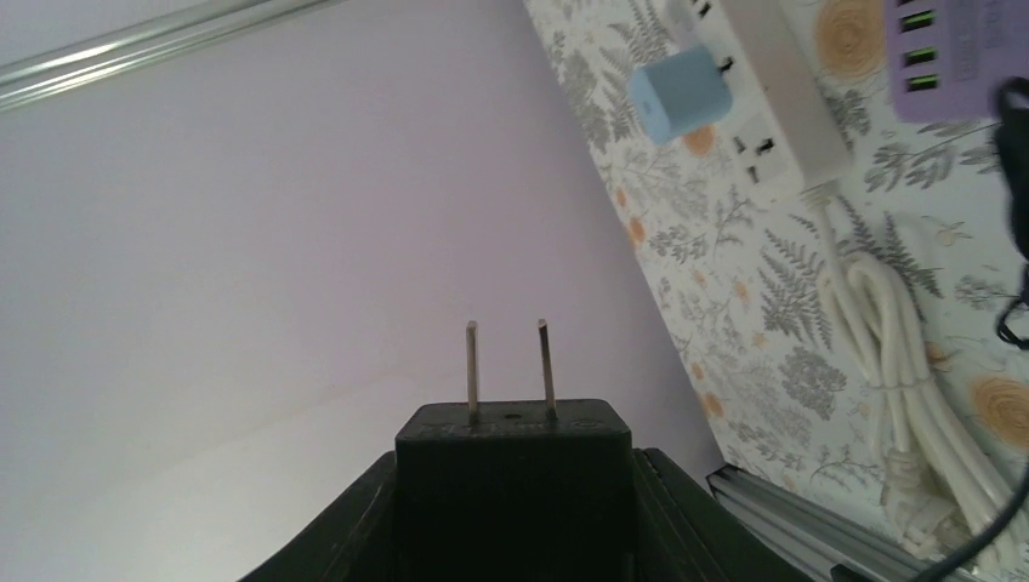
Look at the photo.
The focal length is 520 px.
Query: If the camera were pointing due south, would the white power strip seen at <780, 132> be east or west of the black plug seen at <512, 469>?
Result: west
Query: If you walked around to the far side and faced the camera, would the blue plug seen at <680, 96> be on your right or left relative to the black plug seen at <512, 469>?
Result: left
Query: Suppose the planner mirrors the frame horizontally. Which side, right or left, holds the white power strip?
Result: left
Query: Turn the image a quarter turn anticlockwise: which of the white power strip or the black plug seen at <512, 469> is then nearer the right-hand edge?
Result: the black plug
